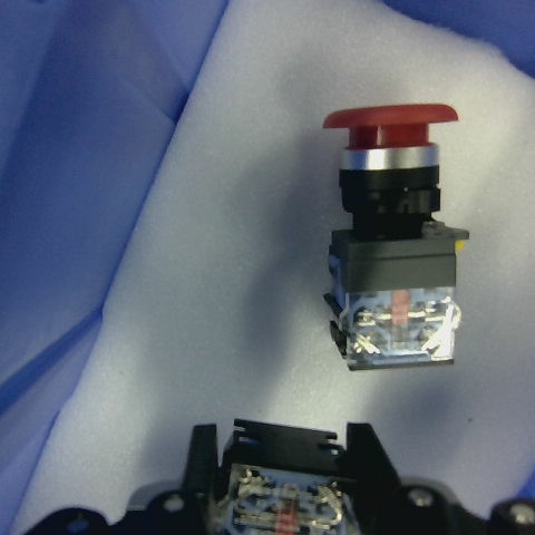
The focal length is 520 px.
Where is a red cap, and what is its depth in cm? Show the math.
Location: (382, 127)
Opposite edges: (389, 106), (392, 146)
Apparent size = √((392 - 389)² + (146 - 106)²) = 40 px
Actual size ≈ 1.2 cm
Depth = focal length · actual size / apparent size = 520 · 1.2 / 40 = 15.6 cm
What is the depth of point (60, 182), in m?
0.099
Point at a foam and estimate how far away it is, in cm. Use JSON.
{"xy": [214, 334], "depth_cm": 19.5}
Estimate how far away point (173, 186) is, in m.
0.186
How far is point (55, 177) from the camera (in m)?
0.096
